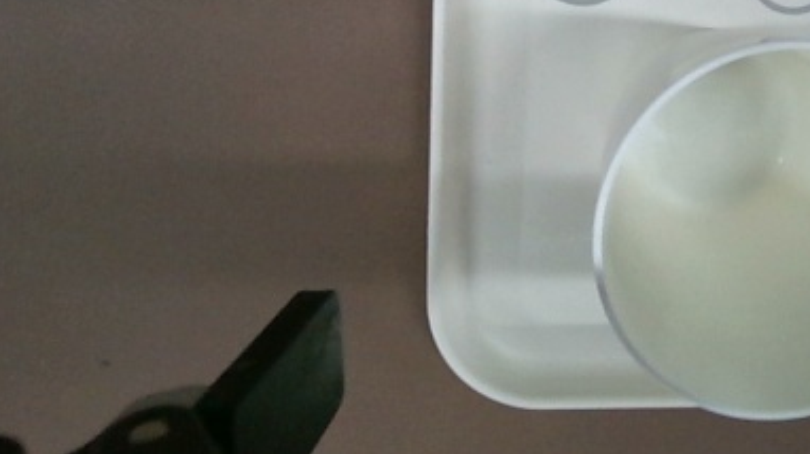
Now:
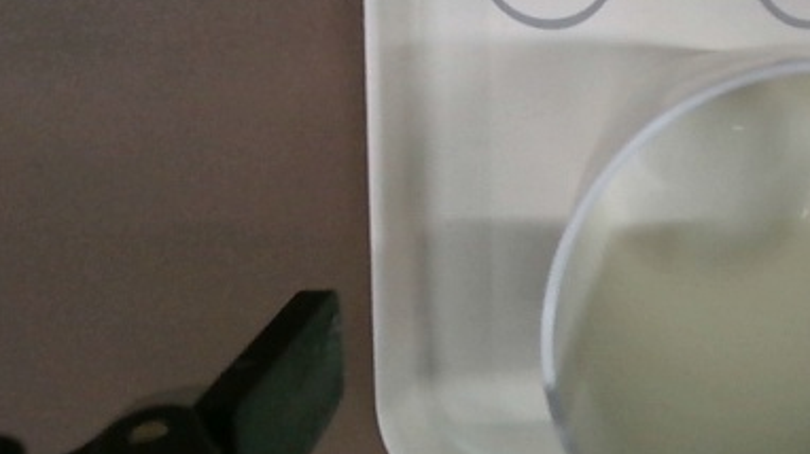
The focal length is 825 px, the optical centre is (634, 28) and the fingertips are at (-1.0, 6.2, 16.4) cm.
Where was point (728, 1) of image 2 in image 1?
out of view
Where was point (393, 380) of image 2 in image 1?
[441, 288]
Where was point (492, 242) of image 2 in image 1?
[525, 180]
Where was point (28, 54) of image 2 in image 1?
[146, 7]
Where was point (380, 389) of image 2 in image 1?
[431, 295]
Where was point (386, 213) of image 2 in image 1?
[444, 150]
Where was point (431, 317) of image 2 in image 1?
[472, 239]
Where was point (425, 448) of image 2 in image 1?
[465, 343]
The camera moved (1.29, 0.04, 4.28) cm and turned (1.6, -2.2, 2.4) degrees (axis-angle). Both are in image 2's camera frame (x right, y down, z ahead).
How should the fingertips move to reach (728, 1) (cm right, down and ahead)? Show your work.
In image 1: out of view, so can't triangulate
Estimated depth ≈ 19.2 cm
Right of the camera = (x - centre x) × depth / focal length = (728 - 634) × 19.2 / 825 = 2.2 cm
Down from the camera = (y - centre y) × depth / focal length = (1 - 28) × 19.2 / 825 = -0.6 cm
Offset = (right, down, depth) - fingertips = (2.2, -0.6, 19.2) - (-1.0, 6.2, 16.4) = (3.2, -6.8, 2.8) cm
Between the fingers? no
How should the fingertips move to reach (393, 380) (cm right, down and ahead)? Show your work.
In image 1: (441, 288)
Lens distortion: small
Without the rotation = (441, 288) rotated by (-1.6, 2.2, -2.4) degrees = (484, 319)
Disparity in x = 484 - 393 = 91 px
Pixels from centre = 484 - 634 = -150 px
Depth = (focal length × move right - pixels from centre × move ahead) / disparity = (825 × 1.29 - (-150) × 4.28) / 91 = (1064.25 - (-642)) / 91 = 1706.25 / 91 = 18.8 cm
Right of the camera = (x - centre x) × depth / focal length = (393 - 634) × 18.8 / 825 = -5.5 cm
Down from the camera = (y - centre y) × depth / focal length = (380 - 28) × 18.8 / 825 = 8.0 cm
Offset = (right, down, depth) - fingertips = (-5.5, 8.0, 18.8) - (-1.0, 6.2, 16.4) = (-4.5, 1.8, 2.4) cm
Between the fingers? no
